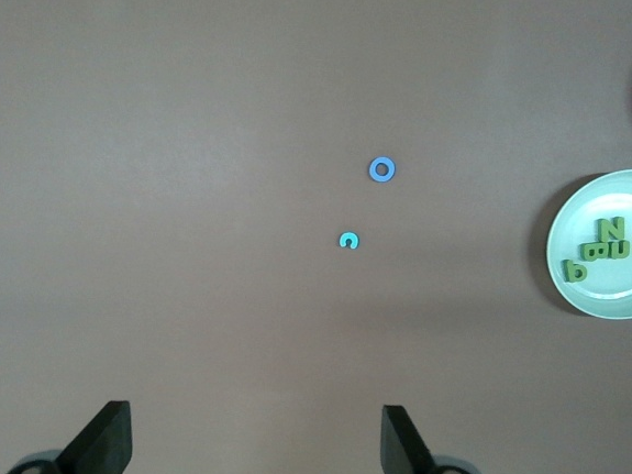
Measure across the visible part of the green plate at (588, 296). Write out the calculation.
Actual size: about 17.6 cm
Edges: (589, 182), (589, 313)
Size in pixels = 313 - 182 = 131 px
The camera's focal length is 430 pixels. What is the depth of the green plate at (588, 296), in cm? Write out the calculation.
Depth = focal length * actual size / size in pixels = 430 * 17.6 / 131 = 57.8 cm
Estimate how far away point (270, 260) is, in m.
0.608
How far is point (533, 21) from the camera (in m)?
0.540
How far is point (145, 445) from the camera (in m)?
0.667
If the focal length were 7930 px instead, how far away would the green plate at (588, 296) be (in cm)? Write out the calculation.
Depth = focal length * actual size / size in pixels = 7930 * 17.6 / 131 = 1065.4 cm
